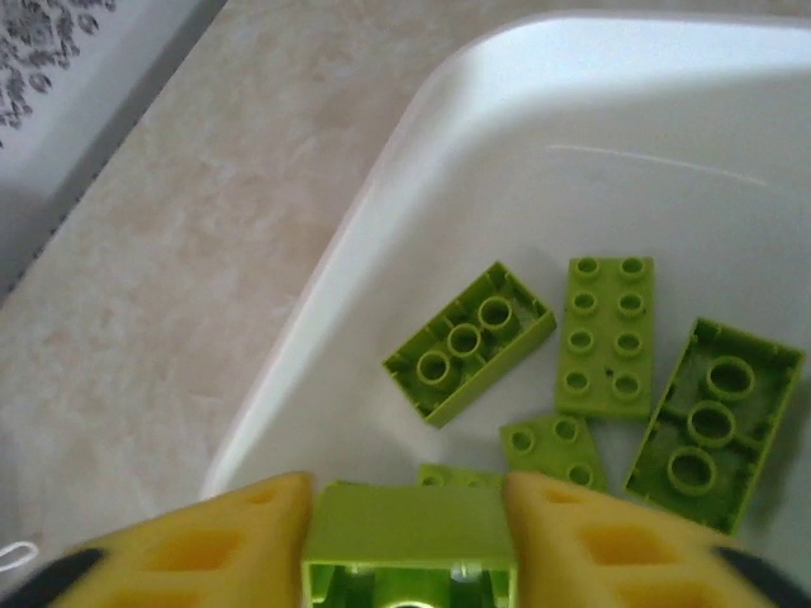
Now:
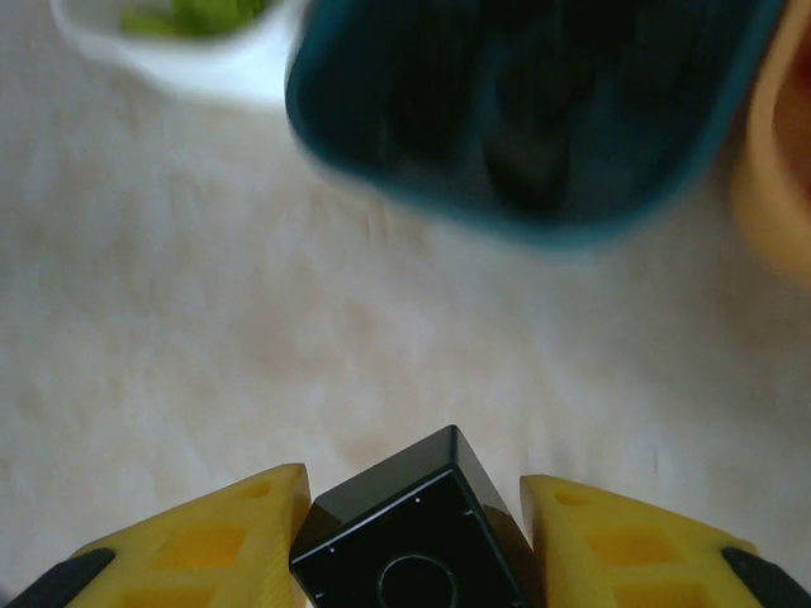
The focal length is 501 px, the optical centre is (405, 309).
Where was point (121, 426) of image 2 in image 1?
out of view
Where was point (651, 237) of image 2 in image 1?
out of view
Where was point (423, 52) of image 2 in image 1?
out of view
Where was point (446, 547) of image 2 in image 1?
moved
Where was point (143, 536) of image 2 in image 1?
on the gripper
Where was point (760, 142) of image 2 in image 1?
out of view
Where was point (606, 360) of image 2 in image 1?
out of view
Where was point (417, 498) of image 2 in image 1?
moved
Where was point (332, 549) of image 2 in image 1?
moved
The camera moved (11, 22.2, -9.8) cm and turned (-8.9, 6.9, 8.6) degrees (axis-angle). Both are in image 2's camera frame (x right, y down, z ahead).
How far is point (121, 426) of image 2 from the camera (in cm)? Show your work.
Match in image 1: out of view, so can't triangulate
Estimated depth ≈ 28.1 cm
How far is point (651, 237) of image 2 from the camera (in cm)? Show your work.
Match in image 1: out of view, so can't triangulate
Estimated depth ≈ 21.6 cm
